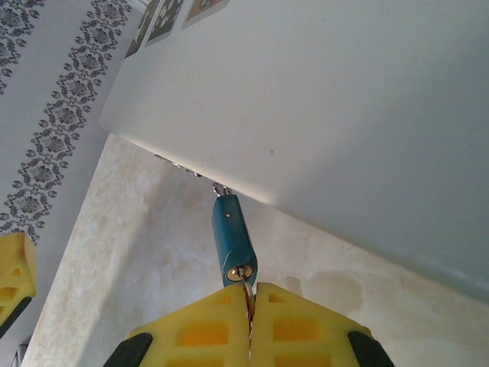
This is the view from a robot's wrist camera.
| real length of the small blue padlock | 0.03 m |
| the key observed depth | 0.09 m |
